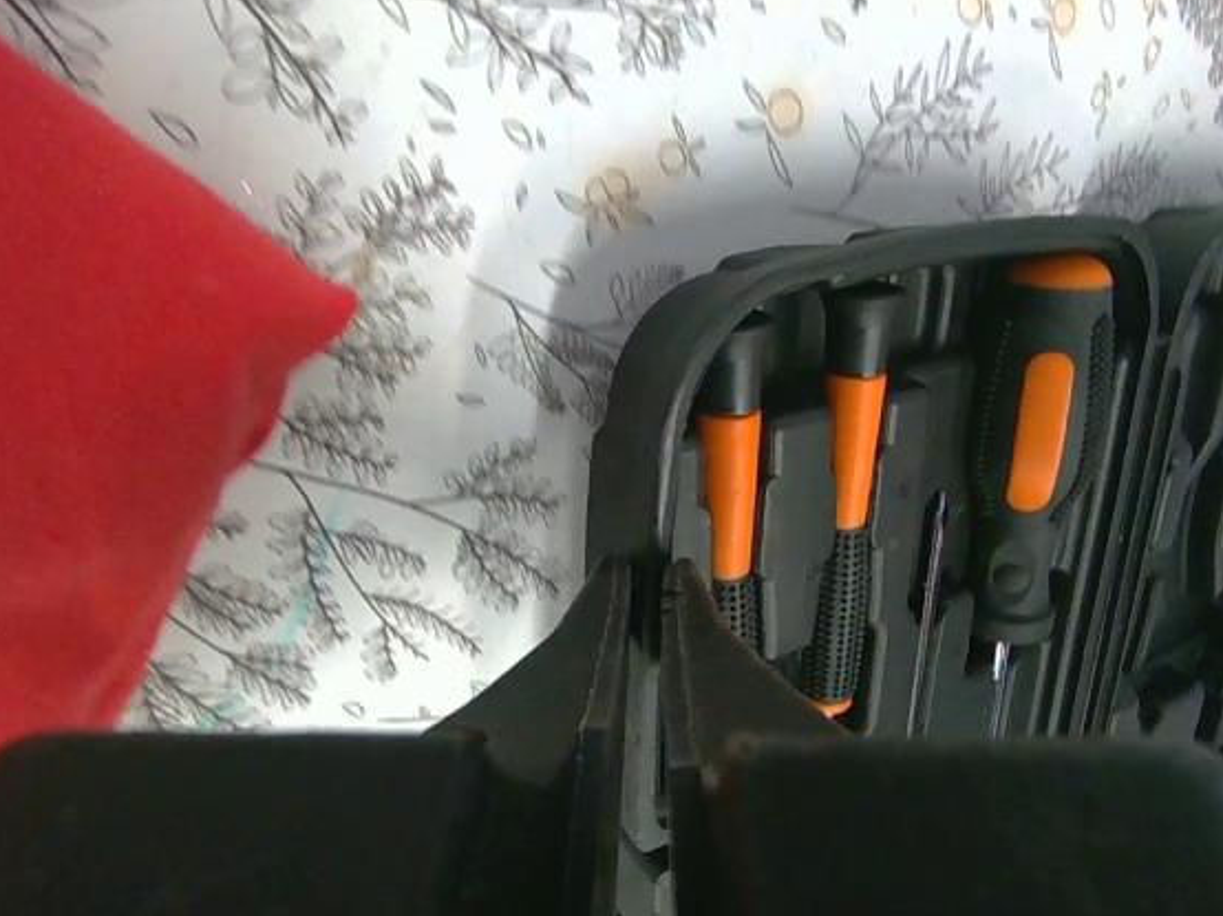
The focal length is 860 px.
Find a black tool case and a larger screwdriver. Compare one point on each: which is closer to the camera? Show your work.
Black tool case: at (1197, 535), depth ≈ 29.0 cm
Larger screwdriver: at (1045, 382), depth ≈ 18.9 cm
Compare the depths: 18.9 < 29.0
Closer: larger screwdriver
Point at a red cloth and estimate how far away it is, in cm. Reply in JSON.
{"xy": [133, 325], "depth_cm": 9.5}
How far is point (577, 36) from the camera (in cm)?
14.0
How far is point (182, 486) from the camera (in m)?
0.10
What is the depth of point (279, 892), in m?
0.03
